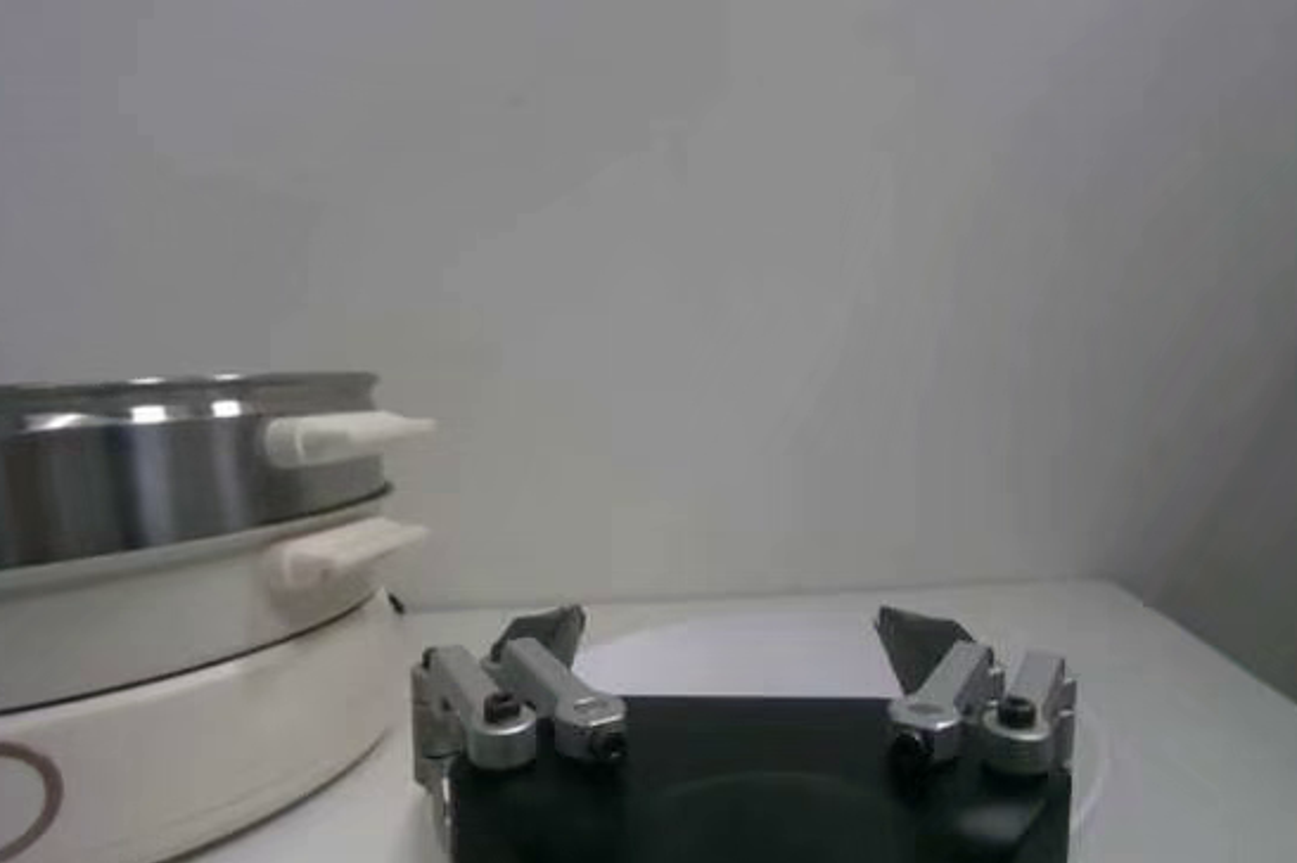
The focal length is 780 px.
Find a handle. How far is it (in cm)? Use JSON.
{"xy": [304, 439], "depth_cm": 37.4}
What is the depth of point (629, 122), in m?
0.676
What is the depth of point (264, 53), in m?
0.711
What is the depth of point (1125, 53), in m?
0.623
